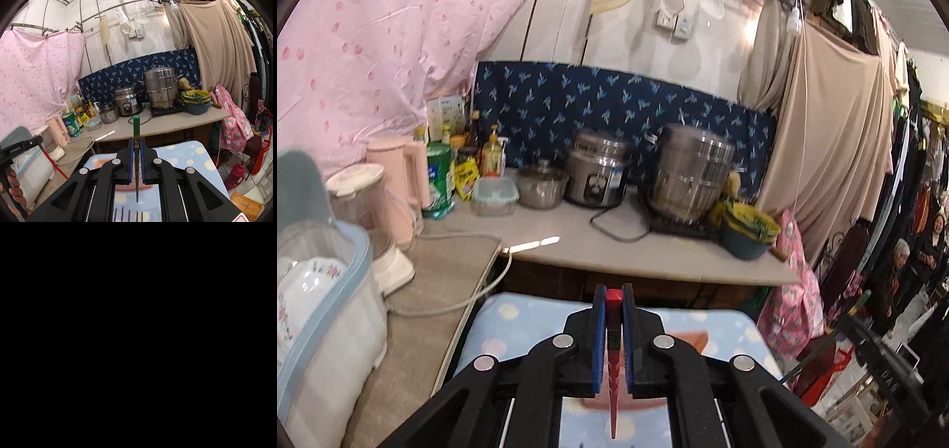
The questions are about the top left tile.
Operator: Need depth of the green plastic bottle near (x=70, y=125) from the camera. No need to be exact. Don't use digits.
Robot: eighty centimetres
Operator: From the camera's point of view, which is nearer: the silver rice cooker near (x=128, y=101) or the green chopstick near (x=136, y=136)?
Robot: the green chopstick
Operator: depth from camera for the point at (x=56, y=83)
No need to be exact. Don't use digits.
Robot: eighty-two centimetres
Operator: From where the camera sits, does the point at (x=159, y=118) lie nearer than the point at (x=142, y=56)? (Y/N)
Robot: Y
Operator: For this image, determine the depth of the point at (x=95, y=52). No need to be exact. Don't use digits.
Robot: one hundred ten centimetres
Operator: Quick one: how much further out is the point at (x=91, y=44) than the point at (x=153, y=102)? No need to be exact. Don't use digits.
Robot: twenty centimetres
Operator: The point at (x=207, y=76) is how far from the camera? No need to be exact. Don't use digits.
Robot: eighty-seven centimetres
